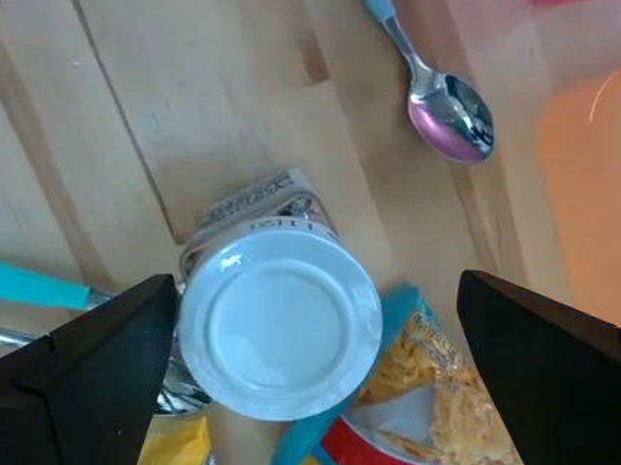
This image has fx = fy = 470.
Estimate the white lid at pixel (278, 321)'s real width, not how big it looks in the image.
~4.3cm
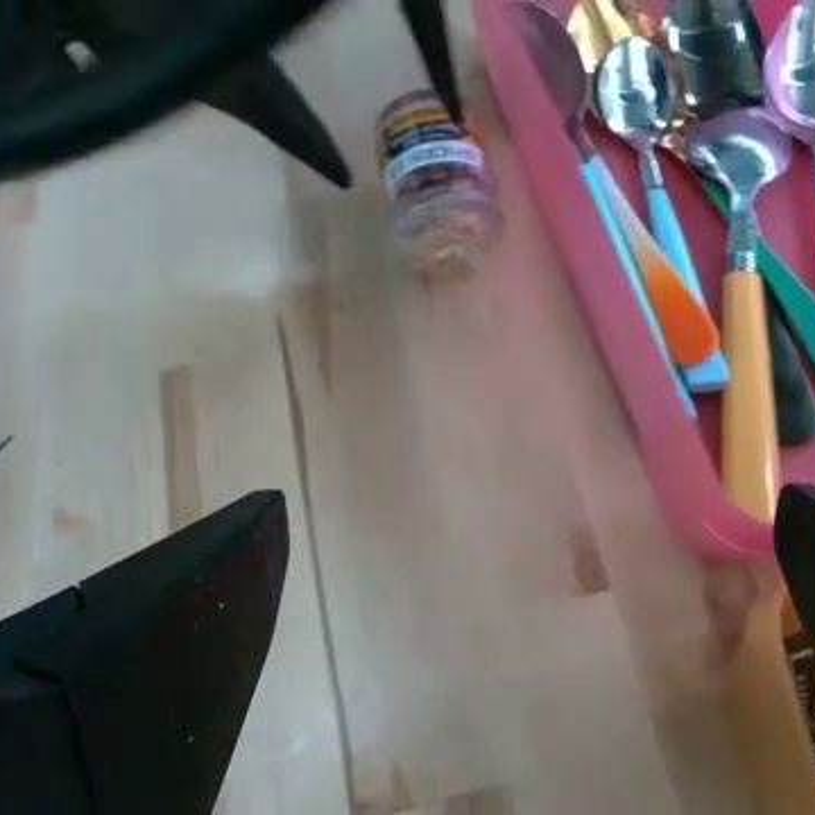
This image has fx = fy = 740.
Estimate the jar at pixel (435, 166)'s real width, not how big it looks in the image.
~3.5cm
